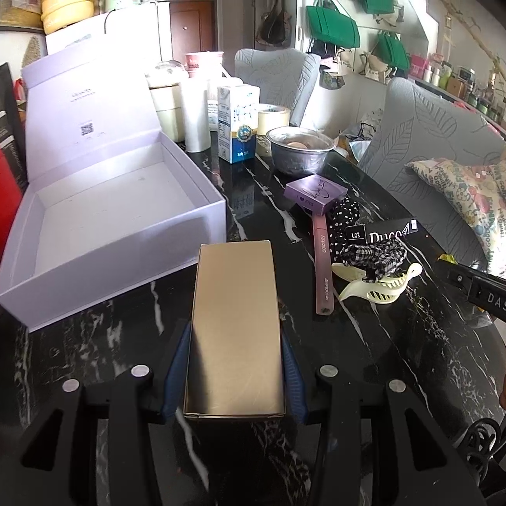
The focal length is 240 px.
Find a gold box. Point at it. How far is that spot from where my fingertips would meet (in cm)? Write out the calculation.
Where the fingertips would meet: pixel (231, 325), depth ≈ 13.1 cm
Gold box: pixel (233, 364), depth ≈ 10.2 cm
Ahead = object depth - fingertip depth = 10.2 - 13.1 = -2.9 cm
Right of the fingertips ≈ 0.1 cm
Down from the fingertips ≈ 1.1 cm
Distance = sqrt(ahead^2 + right^2 + down^2) = sqrt((-2.9)^2 + 0.1^2 + 1.1^2) = 3.1 cm
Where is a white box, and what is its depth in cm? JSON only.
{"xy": [238, 113], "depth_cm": 28.6}
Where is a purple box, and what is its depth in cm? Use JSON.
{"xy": [313, 192], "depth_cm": 24.7}
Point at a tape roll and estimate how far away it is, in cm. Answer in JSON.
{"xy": [272, 116], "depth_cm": 40.0}
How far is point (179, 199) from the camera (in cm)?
28.0
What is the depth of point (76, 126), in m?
0.266
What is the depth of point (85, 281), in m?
0.170
